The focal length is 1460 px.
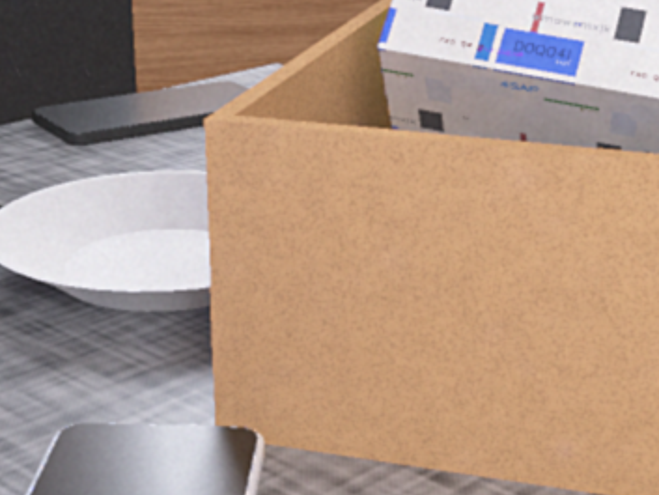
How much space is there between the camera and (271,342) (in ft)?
1.692

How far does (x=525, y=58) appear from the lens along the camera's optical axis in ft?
1.750

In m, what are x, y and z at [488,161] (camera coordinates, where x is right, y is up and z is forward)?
(0.051, 0.028, 0.468)

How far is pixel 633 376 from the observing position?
0.478m

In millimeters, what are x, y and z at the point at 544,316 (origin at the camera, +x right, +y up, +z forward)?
(71, -23, 481)

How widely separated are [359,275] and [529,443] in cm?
8.2

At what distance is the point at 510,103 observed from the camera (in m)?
0.552

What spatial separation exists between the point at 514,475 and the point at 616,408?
46 mm

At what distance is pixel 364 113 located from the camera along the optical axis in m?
0.654

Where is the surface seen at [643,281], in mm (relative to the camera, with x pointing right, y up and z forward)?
(101, -11, 466)

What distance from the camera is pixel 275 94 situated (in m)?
0.537

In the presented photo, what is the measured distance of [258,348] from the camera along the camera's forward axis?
1.700 ft

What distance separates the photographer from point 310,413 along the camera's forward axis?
0.521m

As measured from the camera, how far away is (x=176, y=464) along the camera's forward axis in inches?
19.70
